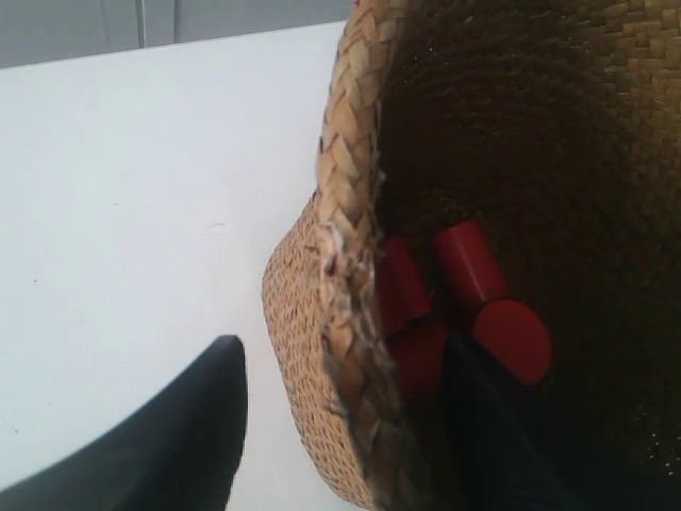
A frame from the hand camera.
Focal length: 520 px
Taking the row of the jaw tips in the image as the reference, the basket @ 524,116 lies above it.
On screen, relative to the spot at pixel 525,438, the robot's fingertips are higher.
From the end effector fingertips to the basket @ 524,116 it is 8 inches.
